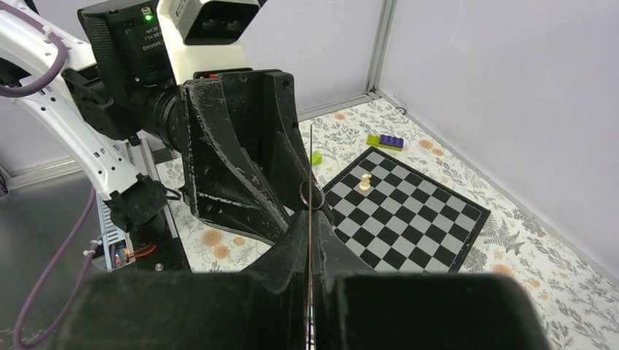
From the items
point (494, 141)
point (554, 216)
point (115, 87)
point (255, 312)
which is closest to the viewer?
point (255, 312)

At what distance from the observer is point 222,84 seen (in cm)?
19.8

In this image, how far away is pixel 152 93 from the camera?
25.4 centimetres

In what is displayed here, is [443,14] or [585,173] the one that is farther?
[443,14]

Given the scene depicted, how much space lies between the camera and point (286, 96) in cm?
23.1

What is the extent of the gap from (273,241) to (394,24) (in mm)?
896

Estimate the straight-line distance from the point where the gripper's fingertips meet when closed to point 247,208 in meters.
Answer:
0.075

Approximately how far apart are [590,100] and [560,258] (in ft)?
1.035

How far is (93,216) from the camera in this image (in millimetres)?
635

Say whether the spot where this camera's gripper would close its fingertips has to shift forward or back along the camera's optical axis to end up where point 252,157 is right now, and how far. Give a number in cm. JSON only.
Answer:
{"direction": "forward", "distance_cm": 9.3}

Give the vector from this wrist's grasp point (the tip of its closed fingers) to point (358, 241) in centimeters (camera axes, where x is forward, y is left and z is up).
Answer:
(46.5, -9.1, -10.4)

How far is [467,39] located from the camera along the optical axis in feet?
2.406

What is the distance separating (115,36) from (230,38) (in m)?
0.080

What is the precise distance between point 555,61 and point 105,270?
922 millimetres

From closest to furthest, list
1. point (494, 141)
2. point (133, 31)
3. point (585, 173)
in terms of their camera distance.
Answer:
point (133, 31) → point (585, 173) → point (494, 141)

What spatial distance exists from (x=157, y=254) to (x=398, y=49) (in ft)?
2.722

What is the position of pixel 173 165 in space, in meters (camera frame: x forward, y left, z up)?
(0.755, 0.334, 0.032)

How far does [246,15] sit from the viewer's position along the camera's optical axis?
0.657 ft

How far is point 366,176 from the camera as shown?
713mm

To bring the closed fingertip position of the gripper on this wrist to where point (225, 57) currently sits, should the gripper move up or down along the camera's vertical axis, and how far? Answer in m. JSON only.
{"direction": "up", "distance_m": 0.105}

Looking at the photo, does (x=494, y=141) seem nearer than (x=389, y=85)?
Yes

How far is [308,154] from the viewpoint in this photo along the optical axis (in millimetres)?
794

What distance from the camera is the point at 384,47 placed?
971 millimetres

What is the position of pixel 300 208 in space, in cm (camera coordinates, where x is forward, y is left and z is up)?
(23.1, 0.9, -2.2)

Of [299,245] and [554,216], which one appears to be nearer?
[299,245]

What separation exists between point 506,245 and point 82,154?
0.788 meters

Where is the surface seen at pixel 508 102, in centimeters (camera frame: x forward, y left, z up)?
(70.0, -43.8, 17.1)
